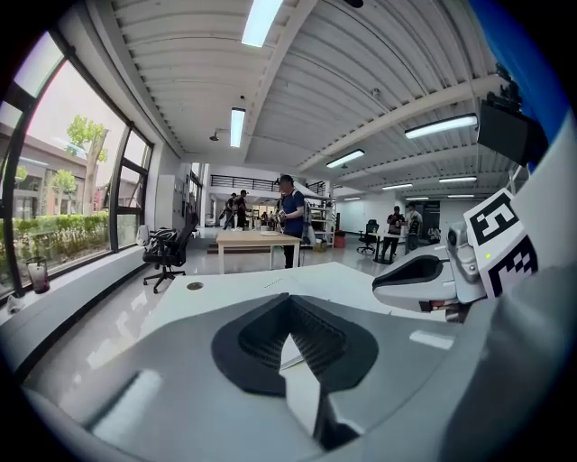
What's the length of the vector from the spot at pixel (231,154) to the spot at pixel (398,147) in feet? No need to be exact. Number only. 15
dist the spot at pixel (266,165) to the spot at pixel (320,120) in feet? No need to be exact. Number only. 8
The spot at pixel (172,241) — depth in feet? No need to be exact. Number only. 5
